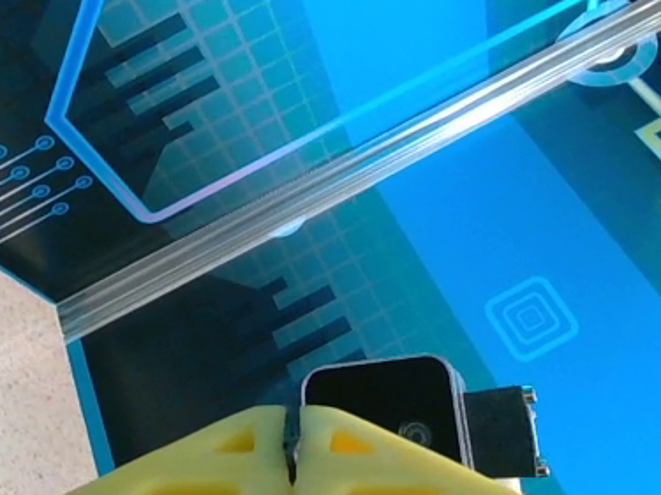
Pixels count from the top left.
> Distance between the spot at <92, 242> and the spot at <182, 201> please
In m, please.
0.113 m
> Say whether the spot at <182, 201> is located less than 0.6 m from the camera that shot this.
no
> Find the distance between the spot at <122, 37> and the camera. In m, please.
0.574 m
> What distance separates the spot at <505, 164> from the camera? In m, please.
0.822 m
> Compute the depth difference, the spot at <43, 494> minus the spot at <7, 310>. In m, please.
-0.095 m
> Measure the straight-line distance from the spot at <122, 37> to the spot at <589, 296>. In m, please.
0.533 m
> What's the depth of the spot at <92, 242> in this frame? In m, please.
0.779 m
